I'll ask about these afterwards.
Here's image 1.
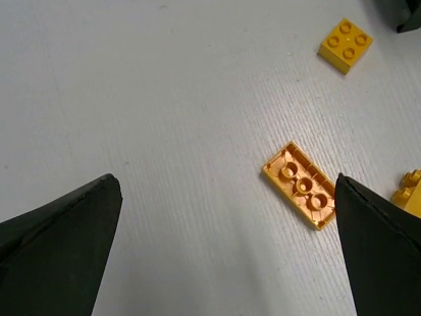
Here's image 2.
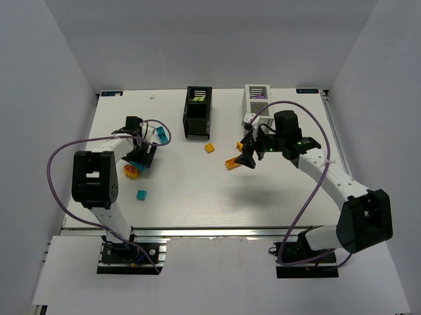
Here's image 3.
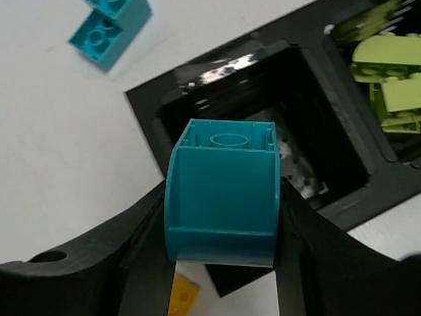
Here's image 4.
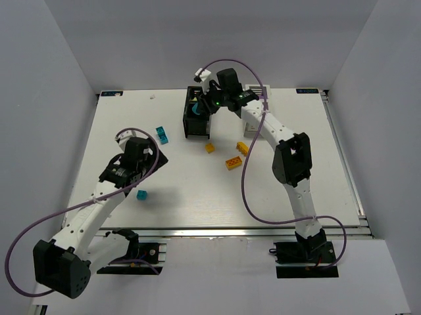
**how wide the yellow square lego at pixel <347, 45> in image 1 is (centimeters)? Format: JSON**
{"value_cm": 3.3}

